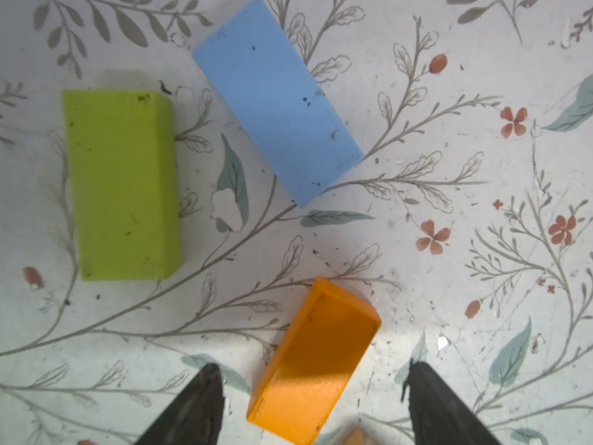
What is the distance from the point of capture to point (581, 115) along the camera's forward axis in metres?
0.110

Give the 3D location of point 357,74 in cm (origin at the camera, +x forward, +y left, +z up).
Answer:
(11.0, -2.4, 5.4)

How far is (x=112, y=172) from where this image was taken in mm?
102

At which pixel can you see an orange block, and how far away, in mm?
(314, 362), 112 mm

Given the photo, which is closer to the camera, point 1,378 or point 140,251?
point 140,251

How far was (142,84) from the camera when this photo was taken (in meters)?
0.112

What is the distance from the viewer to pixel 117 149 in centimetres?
10.1

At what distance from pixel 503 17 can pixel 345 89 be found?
67 millimetres

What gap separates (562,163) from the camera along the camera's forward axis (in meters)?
0.114

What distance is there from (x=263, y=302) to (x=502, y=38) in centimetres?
13.8

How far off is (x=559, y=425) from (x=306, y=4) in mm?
209

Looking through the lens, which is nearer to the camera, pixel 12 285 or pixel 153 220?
pixel 153 220

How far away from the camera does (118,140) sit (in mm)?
101

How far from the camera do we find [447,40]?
10.7 cm

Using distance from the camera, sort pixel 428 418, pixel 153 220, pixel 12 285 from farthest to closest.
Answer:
pixel 12 285 → pixel 153 220 → pixel 428 418

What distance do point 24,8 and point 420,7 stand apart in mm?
143

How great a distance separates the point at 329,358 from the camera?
0.112m

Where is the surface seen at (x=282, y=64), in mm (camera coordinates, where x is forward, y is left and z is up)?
(96, 4, 49)
